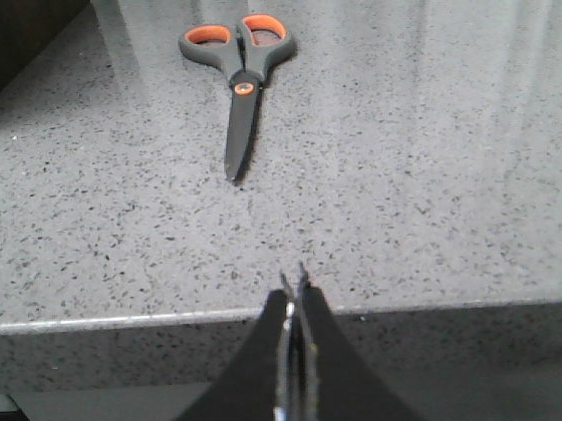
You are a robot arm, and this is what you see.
i need the depth for point (364,107) approximately 274 millimeters
Quick one: depth of the scissors at (237,65)? approximately 307 millimeters
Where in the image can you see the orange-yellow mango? This photo doesn't show any orange-yellow mango.
What's the spatial distance between point (466,180) and point (555,281)? approximately 61 millimeters
